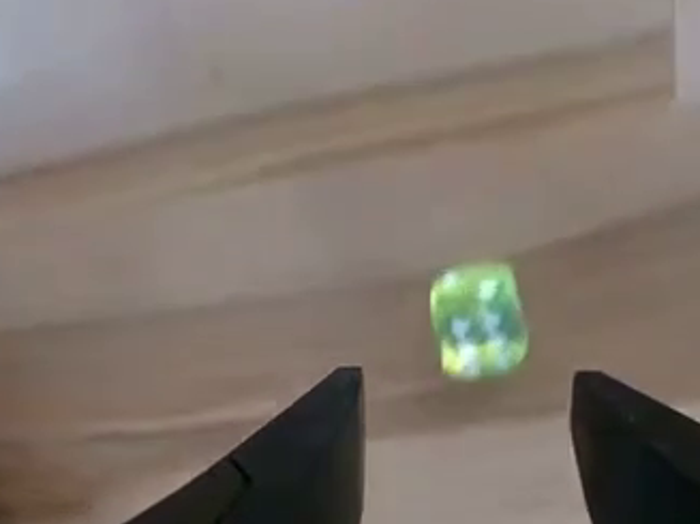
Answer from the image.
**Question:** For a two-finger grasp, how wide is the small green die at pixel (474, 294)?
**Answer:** About 15 mm.

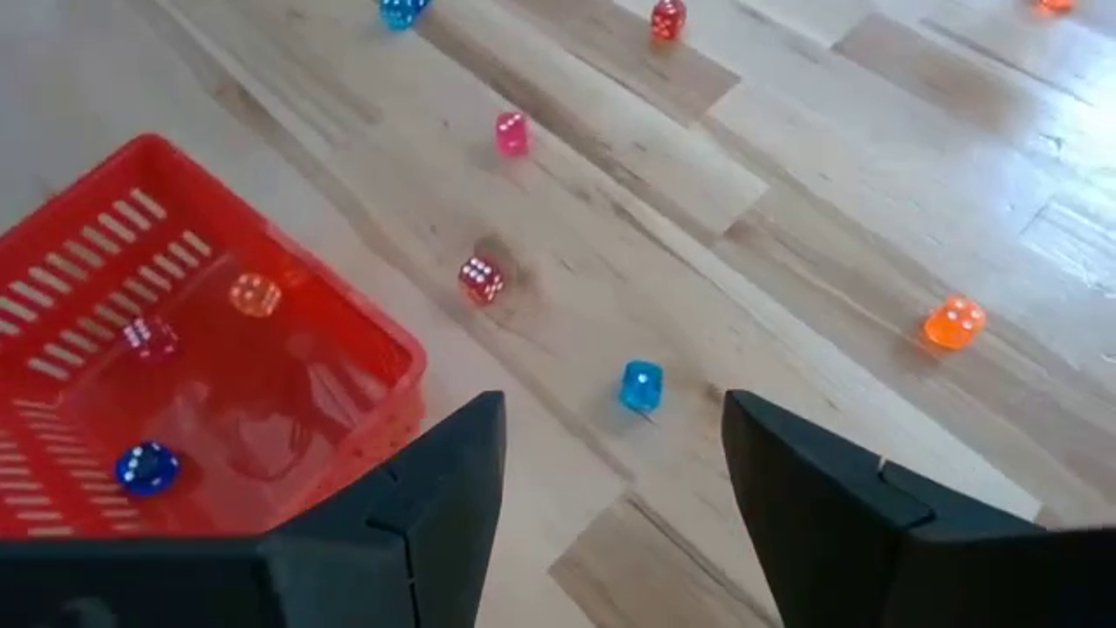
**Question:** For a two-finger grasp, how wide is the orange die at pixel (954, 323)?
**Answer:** About 19 mm.

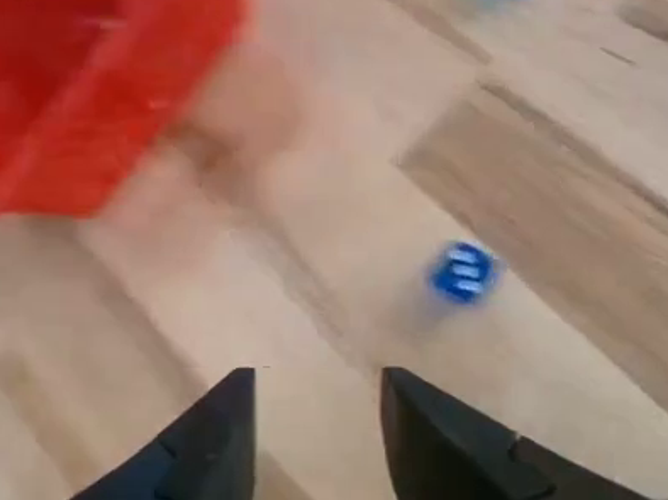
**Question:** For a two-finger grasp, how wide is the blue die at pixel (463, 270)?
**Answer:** About 15 mm.

